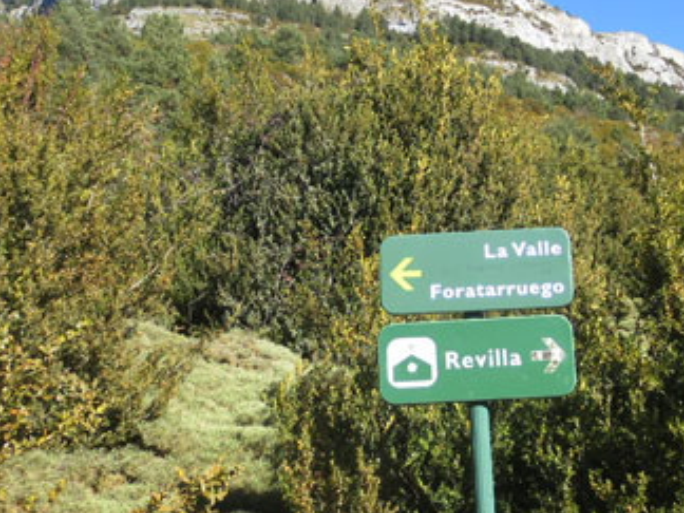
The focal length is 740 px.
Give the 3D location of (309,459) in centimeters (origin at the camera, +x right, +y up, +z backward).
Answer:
(-29, -194, -748)

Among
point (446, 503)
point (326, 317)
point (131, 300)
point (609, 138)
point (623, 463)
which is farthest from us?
point (609, 138)

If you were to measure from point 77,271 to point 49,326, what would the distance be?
121cm

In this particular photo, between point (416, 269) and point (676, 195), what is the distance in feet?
16.7

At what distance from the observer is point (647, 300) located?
26.1 ft

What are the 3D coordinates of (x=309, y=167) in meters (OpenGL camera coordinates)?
(-0.62, 1.80, -14.95)

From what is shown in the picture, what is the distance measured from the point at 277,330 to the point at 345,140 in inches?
161

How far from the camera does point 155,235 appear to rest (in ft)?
44.3

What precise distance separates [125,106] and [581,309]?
9.74 metres

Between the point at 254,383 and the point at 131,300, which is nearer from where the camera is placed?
the point at 131,300

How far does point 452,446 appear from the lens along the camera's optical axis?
8.23 meters

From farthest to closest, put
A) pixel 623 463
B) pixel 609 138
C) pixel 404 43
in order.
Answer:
pixel 609 138, pixel 404 43, pixel 623 463

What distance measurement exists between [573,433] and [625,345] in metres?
0.98

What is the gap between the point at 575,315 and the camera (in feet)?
25.7

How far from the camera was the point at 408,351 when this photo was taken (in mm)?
3770

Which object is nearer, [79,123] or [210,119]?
[79,123]

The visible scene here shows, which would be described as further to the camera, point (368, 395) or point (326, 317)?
point (326, 317)

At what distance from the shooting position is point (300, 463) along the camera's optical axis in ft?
24.9

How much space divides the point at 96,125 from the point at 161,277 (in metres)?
2.71

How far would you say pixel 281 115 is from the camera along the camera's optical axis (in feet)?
52.3

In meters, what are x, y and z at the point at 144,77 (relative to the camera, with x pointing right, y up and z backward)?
(-11.96, 11.11, -46.39)

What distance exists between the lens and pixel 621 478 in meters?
6.81

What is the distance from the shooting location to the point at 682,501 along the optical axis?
18.4 ft
